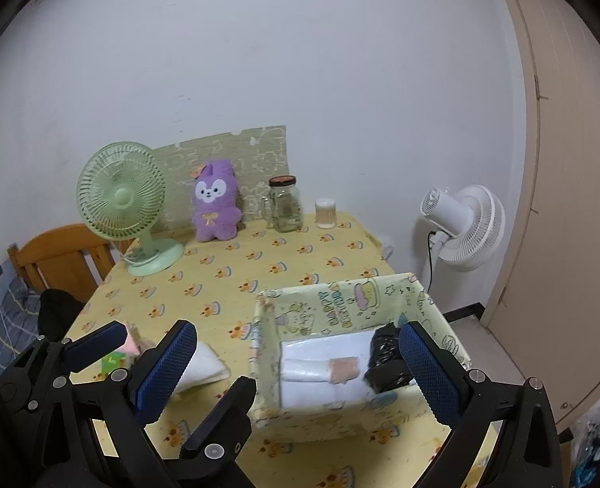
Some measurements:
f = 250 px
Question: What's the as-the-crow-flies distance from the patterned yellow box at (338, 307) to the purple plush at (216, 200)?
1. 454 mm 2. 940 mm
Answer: 1. 454 mm

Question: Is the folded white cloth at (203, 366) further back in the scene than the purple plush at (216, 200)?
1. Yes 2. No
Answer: 2. No

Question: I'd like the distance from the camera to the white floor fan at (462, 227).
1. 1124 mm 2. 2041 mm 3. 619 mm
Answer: 3. 619 mm

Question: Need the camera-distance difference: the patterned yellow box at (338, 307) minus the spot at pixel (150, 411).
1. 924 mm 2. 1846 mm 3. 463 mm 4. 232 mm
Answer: 4. 232 mm

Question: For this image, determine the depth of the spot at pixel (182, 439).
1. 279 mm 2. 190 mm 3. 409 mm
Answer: 2. 190 mm

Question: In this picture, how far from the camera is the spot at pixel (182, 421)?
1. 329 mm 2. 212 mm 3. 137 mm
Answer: 2. 212 mm

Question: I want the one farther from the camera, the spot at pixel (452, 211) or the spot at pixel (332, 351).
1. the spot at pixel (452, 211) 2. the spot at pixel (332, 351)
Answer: 1. the spot at pixel (452, 211)

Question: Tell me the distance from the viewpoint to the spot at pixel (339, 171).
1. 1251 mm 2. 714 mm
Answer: 2. 714 mm

